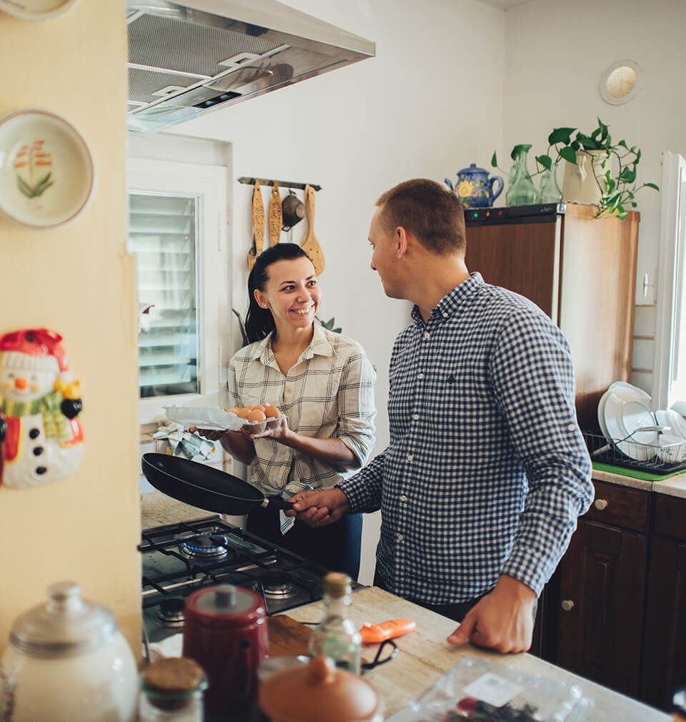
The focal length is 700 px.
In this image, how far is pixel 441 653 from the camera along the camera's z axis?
1.14 meters

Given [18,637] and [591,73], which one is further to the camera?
[591,73]

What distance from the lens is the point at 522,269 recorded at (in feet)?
9.43

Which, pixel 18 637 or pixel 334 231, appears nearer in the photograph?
pixel 18 637

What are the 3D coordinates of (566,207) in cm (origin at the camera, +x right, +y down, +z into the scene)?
(88, -61, 277)

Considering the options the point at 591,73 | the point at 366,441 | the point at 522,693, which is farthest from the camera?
the point at 591,73

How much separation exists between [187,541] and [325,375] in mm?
665

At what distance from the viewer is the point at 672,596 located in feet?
7.70

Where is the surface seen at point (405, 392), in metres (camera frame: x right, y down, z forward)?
(0.14, 0.07, 1.59)

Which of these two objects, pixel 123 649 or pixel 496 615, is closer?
pixel 123 649

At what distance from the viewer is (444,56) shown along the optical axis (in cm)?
339

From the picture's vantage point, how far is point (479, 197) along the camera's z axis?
318 centimetres

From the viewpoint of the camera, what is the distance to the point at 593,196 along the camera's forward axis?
2.96m

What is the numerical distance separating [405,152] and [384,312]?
76 centimetres

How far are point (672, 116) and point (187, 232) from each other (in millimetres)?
2140

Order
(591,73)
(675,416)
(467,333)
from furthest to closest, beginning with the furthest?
(591,73) → (675,416) → (467,333)

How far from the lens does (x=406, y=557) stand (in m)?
1.55

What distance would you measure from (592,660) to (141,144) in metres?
2.50

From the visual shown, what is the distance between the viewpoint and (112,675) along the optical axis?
0.75 meters

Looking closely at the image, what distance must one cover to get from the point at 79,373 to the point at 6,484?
16 cm

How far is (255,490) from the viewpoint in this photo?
155cm

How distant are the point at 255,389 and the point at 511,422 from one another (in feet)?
3.48

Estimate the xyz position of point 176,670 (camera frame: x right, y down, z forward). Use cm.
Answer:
(-18, 34, 77)
